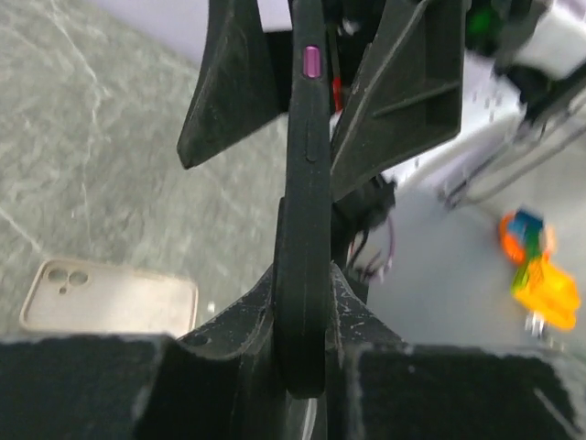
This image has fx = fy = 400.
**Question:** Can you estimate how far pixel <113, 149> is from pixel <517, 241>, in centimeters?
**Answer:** roughly 79.7 centimeters

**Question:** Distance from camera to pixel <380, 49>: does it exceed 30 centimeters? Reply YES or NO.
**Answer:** NO

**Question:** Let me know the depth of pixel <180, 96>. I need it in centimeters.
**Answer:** roughly 64.6 centimeters

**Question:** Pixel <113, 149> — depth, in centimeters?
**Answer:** roughly 52.7 centimeters

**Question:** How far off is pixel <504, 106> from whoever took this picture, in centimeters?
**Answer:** roughly 45.4 centimeters

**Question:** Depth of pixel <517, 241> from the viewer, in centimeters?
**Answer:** roughly 82.8 centimeters

